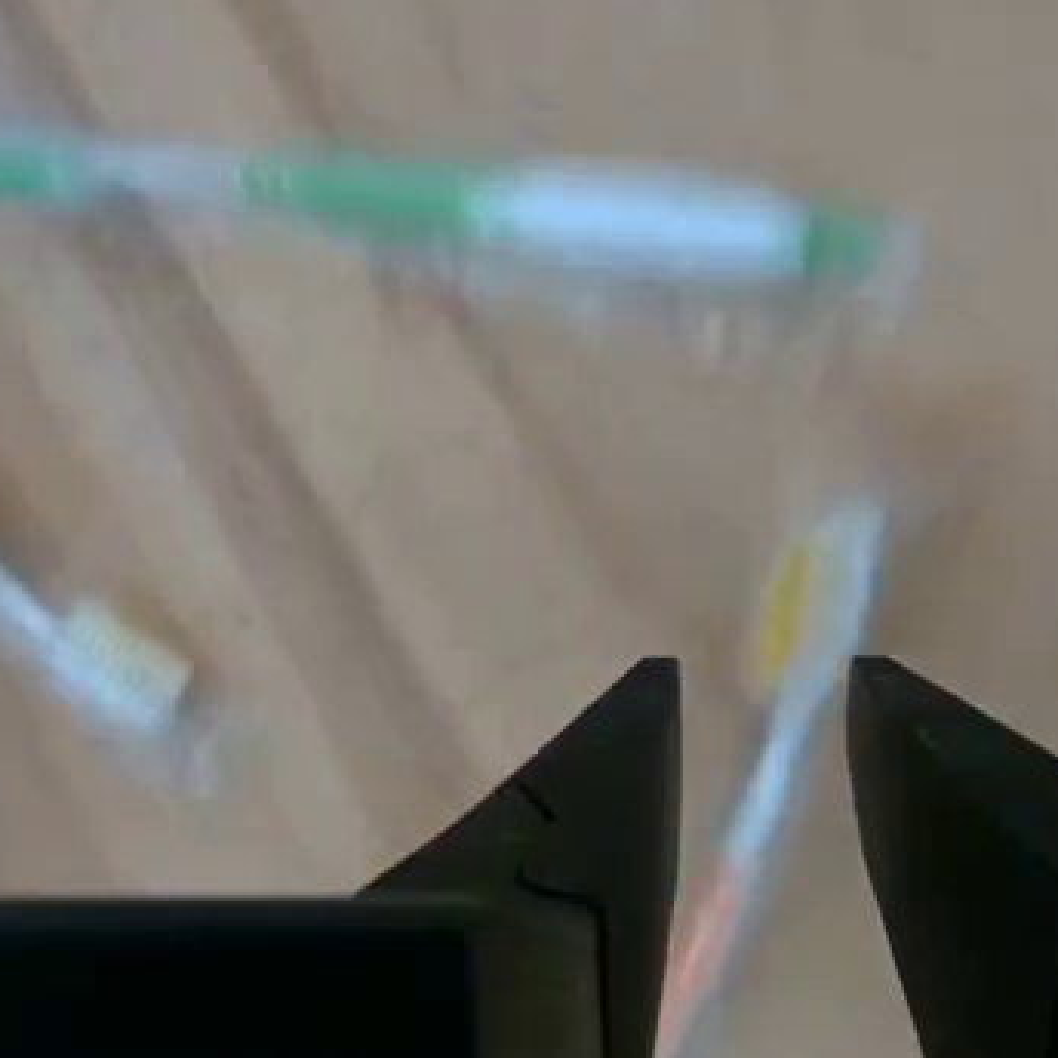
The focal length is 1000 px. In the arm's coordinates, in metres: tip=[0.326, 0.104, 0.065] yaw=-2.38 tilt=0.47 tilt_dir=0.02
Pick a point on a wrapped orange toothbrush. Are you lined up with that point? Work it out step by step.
Wrapped orange toothbrush: pixel (773, 733)
Where the gripper would land: (862, 615)
Error right in the picture ≈ -0.016 m
Error up in the picture ≈ -0.022 m
Picture right, in the arm's axes = (cos(yaw), sin(yaw)) = (cos(-2.38), sin(-2.38)) = (-0.724, -0.690)
Picture up, in the arm's axes = (-sin(yaw), cos(yaw)) = (0.690, -0.724)
Move = error right × picture right + error up × picture up = -0.016 × (-0.724, -0.690) + (-0.022) × (0.690, -0.724) = (-0.004, 0.027) m
Target = tip + move = (0.326, 0.104) + (-0.004, 0.027) = (0.322, 0.131) m
Distance to move = √((-0.004)² + 0.027²) = 0.027 m
Lined up (within 0.02 m)? 0.027 ≥ 0.02, so no
